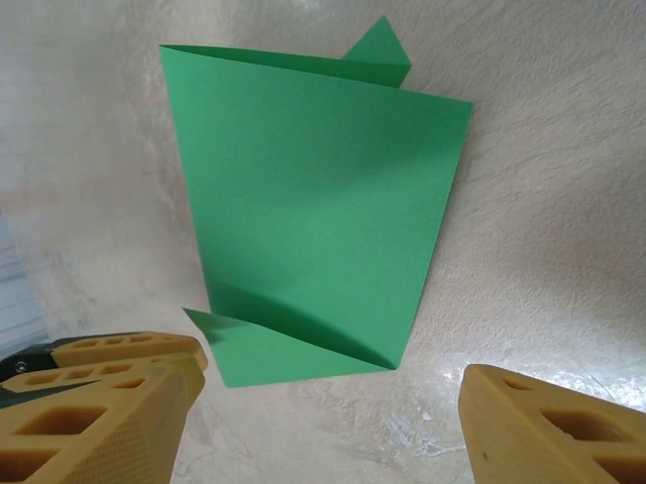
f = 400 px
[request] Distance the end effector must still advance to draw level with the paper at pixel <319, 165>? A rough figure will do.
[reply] roughly 0.06 meters
